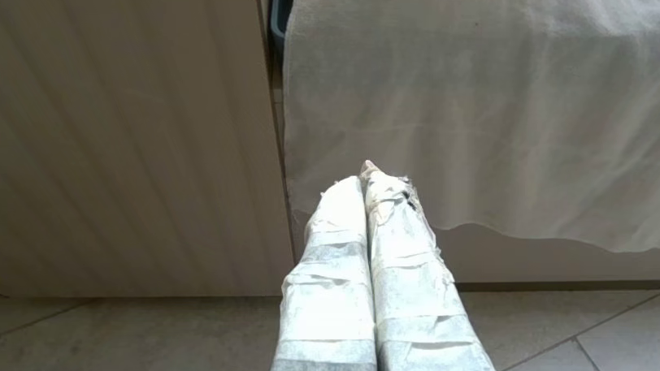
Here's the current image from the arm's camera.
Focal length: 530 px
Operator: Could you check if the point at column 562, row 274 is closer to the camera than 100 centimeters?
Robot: yes
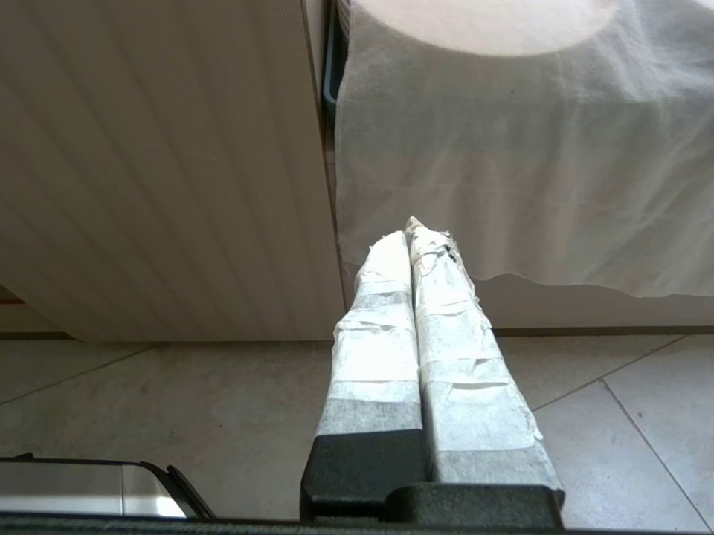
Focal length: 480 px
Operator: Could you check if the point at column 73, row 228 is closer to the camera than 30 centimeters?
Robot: no
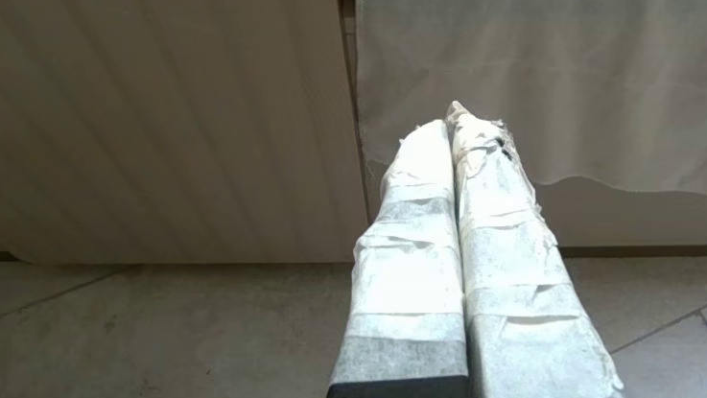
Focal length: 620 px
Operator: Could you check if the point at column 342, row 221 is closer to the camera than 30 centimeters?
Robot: no
